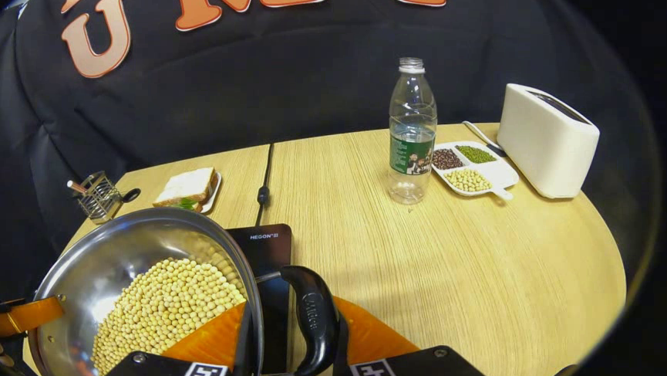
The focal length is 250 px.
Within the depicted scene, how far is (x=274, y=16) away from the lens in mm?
403

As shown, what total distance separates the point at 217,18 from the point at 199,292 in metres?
0.585

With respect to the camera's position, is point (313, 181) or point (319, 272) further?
point (313, 181)

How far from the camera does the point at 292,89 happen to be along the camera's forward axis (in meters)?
0.535

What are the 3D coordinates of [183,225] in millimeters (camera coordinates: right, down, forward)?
(-127, 36, 181)

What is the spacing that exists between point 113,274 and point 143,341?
0.098 m

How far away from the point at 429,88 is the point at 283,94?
1.250 feet

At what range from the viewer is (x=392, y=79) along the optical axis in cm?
55.1

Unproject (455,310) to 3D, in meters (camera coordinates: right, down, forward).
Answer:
(0.140, 0.144, 0.213)

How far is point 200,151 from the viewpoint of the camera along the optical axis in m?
0.611

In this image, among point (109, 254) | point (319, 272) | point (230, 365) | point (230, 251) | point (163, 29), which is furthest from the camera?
point (163, 29)

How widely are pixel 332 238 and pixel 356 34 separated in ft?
1.621

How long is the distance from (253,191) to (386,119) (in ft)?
1.349

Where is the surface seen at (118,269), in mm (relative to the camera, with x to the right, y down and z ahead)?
(-226, 102, 176)

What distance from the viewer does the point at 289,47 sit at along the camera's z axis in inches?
18.18

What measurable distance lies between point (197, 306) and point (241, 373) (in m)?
0.138

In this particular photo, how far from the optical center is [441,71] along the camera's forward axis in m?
0.543

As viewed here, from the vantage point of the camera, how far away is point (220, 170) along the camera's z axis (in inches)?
19.45

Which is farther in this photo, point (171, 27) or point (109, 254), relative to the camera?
point (171, 27)

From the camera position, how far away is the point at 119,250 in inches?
7.07

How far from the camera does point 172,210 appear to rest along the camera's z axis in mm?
185

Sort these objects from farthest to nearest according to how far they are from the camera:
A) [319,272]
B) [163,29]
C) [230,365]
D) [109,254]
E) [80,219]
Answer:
1. [80,219]
2. [163,29]
3. [319,272]
4. [109,254]
5. [230,365]
